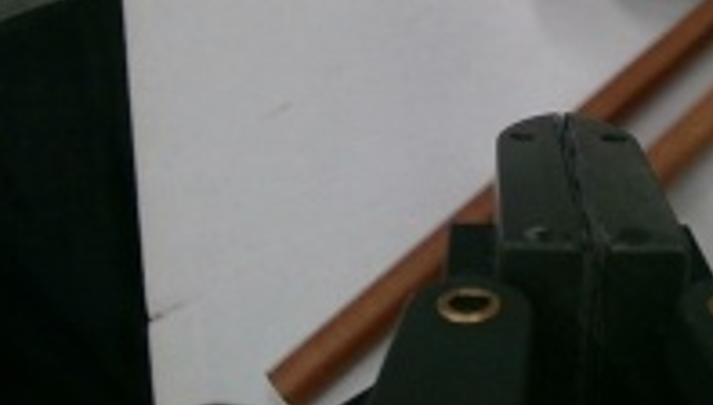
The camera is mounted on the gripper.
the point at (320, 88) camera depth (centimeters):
16.4
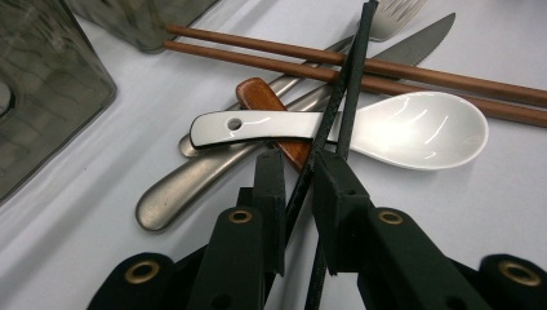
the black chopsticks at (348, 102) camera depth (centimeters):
11.0
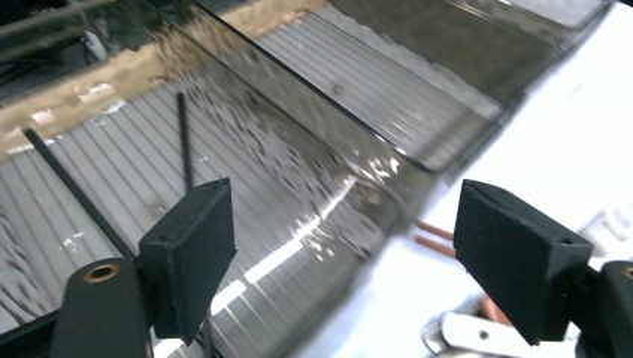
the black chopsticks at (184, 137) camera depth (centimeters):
25.3
